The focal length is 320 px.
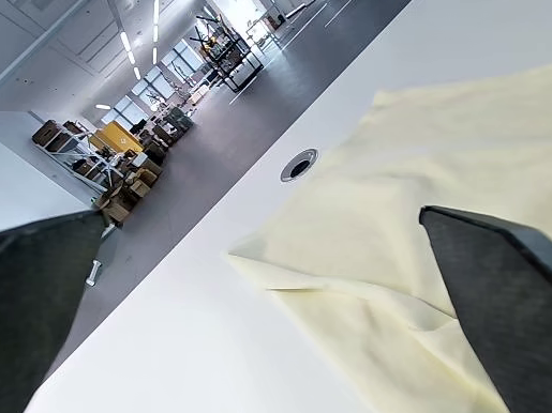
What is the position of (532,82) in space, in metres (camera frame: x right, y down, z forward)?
(0.221, -0.107, 0.274)

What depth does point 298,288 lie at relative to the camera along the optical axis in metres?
0.293

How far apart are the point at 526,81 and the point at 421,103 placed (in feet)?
0.393

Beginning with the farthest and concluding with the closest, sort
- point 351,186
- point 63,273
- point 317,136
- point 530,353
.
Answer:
point 317,136 > point 351,186 > point 63,273 > point 530,353

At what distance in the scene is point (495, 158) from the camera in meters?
0.242

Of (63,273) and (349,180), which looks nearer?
(63,273)

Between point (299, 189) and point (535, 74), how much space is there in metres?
0.285

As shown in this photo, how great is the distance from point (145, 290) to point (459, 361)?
58.9 cm

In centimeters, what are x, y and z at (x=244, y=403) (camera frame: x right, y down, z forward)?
(-2.3, 14.8, 24.3)

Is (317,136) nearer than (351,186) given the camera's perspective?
No

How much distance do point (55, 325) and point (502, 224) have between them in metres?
0.099

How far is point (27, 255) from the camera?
0.067 metres

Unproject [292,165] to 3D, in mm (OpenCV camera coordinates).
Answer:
(28, -71, 553)

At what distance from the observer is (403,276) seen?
0.729ft

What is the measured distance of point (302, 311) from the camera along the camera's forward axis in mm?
269

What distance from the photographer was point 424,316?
18.8cm

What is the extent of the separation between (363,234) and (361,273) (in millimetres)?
45

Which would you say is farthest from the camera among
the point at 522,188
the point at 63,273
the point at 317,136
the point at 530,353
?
the point at 317,136

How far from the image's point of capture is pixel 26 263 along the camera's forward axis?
0.067 m

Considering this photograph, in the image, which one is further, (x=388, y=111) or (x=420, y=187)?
(x=388, y=111)

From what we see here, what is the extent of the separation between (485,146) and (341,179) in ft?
0.546

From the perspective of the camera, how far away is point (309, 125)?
0.633m

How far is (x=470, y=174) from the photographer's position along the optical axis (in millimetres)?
248
